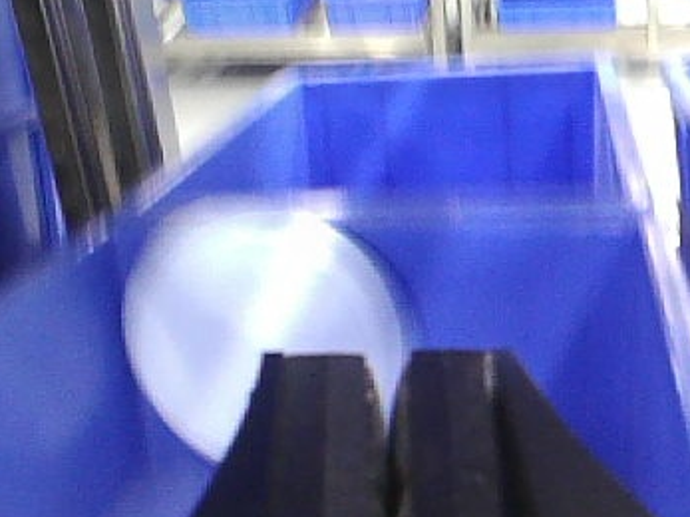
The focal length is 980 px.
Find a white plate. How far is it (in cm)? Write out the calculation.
Pixel: (265, 317)
Opposite edges: (126, 352), (390, 280)
Size in the image = √((390 − 126)² + (352 − 280)²) = 274 px
Real size ≈ 16.8 cm
Distance from the camera = focal length × real size ÷ size in the image = 980 × 16.8 ÷ 274 = 60.1 cm
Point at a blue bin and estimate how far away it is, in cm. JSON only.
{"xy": [517, 283], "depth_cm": 59.3}
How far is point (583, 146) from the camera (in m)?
1.01
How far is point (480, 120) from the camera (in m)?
1.02
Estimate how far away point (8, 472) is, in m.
0.49
